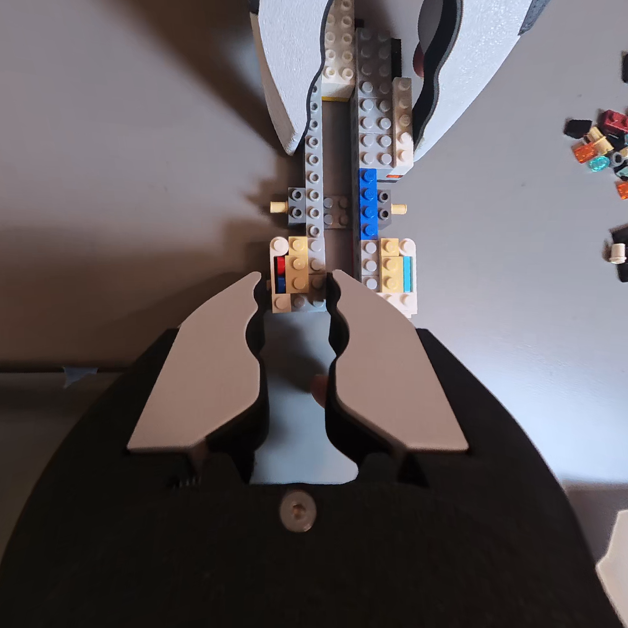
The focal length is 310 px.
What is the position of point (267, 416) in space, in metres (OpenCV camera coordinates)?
(-0.012, 0.025, 0.078)

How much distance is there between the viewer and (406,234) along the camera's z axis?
15.7 centimetres

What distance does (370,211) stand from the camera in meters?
0.136

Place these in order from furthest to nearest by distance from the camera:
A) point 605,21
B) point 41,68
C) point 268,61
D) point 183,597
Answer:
point 605,21, point 41,68, point 268,61, point 183,597

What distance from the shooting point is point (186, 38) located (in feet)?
0.448

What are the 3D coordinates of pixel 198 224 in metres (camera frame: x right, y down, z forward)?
(-0.055, -0.043, 0.141)

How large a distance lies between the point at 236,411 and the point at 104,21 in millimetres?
188

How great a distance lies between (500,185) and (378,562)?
0.590 feet

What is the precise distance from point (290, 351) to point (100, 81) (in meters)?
0.155

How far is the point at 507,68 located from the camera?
0.162m

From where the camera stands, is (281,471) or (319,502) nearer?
(319,502)

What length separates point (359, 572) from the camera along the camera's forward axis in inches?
1.81

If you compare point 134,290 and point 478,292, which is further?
point 478,292

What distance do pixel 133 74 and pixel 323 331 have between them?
0.152 meters

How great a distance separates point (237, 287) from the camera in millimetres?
112

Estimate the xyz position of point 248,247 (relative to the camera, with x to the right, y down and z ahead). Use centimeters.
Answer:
(-3.2, -3.3, 14.6)

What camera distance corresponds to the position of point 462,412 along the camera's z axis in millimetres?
73

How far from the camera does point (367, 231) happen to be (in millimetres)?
136

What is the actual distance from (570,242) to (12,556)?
0.769 ft

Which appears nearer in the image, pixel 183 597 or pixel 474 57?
pixel 183 597

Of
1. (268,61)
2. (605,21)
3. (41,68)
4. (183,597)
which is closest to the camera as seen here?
(183,597)

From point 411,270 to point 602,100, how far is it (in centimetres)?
15.5

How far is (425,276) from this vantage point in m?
0.160
